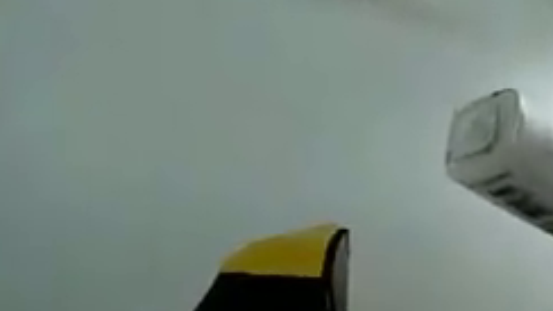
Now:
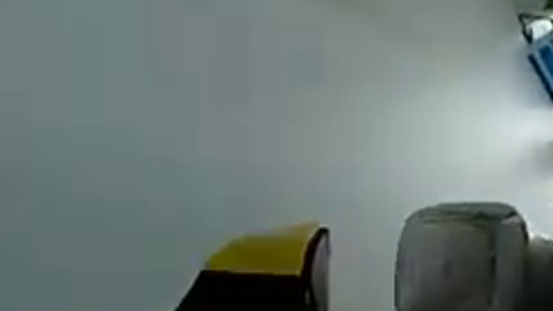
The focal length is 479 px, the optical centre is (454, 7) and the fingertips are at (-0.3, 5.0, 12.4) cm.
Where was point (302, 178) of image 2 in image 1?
[391, 199]
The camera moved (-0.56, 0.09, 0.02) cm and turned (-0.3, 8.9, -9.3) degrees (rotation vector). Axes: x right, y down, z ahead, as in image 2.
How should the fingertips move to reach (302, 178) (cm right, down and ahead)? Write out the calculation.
In image 1: (391, 199)
Lens distortion: too large to triangulate
Depth ≈ 24.2 cm
Right of the camera ≈ -8.3 cm
Down from the camera ≈ 9.4 cm
From the fingertips = (right, down, depth) - fingertips = (-8.3, 9.4, 24.2) - (-0.3, 5.0, 12.4) = (-8.0, 4.4, 11.8) cm
Between the fingers? no
